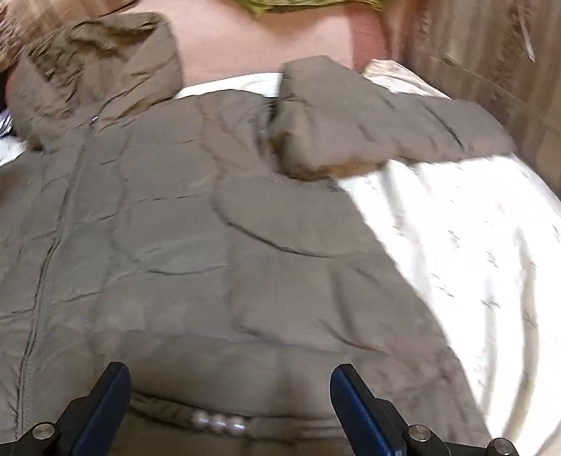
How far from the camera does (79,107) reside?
39.7cm

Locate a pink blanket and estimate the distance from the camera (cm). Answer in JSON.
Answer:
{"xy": [267, 37], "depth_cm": 52.0}

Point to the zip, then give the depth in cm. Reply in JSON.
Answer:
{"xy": [43, 276], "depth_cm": 21.0}

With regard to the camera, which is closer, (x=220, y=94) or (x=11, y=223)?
(x=11, y=223)

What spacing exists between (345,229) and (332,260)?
32mm

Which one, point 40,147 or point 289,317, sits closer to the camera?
point 289,317

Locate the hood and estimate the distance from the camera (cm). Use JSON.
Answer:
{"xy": [101, 73], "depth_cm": 43.8}

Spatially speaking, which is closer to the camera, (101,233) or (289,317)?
(289,317)

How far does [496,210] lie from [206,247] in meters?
0.31

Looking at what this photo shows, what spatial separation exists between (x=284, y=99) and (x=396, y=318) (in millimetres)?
246

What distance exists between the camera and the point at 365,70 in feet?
1.93

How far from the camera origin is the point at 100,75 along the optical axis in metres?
0.44

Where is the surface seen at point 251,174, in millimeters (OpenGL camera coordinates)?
(-26, 50, -296)

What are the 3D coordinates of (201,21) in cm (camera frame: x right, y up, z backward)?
(-12.3, 38.6, -48.5)

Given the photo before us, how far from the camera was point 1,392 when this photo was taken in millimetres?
132

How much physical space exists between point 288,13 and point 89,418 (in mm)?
638

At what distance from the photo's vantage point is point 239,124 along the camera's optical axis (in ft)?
1.18

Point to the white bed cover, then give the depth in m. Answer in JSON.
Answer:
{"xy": [470, 255], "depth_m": 0.247}

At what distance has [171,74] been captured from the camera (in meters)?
0.42

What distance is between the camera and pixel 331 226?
23.4 centimetres

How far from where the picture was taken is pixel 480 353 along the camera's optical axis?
0.608 feet
